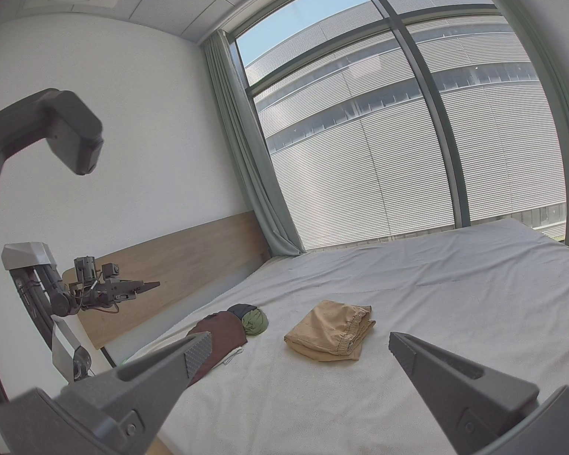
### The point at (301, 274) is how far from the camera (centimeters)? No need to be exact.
116

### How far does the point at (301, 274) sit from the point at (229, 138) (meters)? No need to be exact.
1.37

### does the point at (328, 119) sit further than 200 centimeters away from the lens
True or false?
false

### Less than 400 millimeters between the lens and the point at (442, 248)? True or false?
false

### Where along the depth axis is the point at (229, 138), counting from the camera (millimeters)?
1672

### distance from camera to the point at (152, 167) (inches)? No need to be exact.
43

